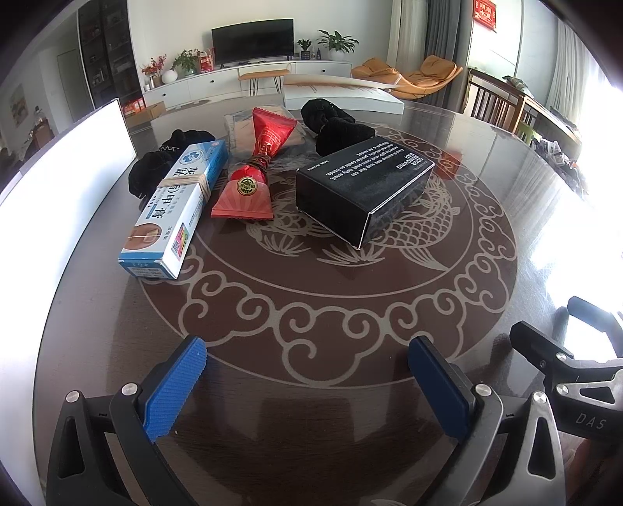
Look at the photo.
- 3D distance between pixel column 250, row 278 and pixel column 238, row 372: 57 millimetres
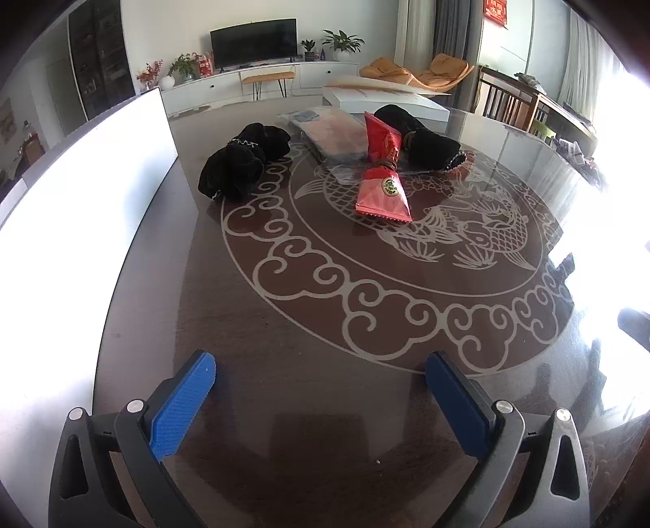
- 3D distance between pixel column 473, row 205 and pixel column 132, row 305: 291 millimetres
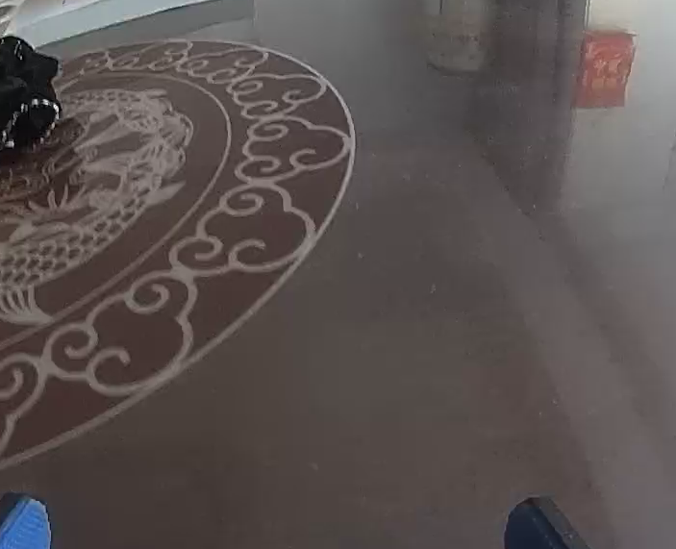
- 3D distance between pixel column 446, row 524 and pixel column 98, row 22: 448 millimetres
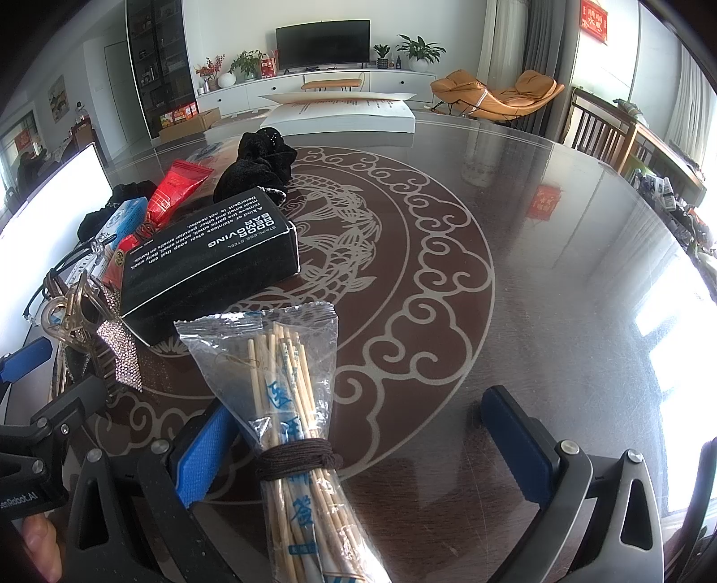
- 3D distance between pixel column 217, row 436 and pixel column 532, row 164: 416 millimetres
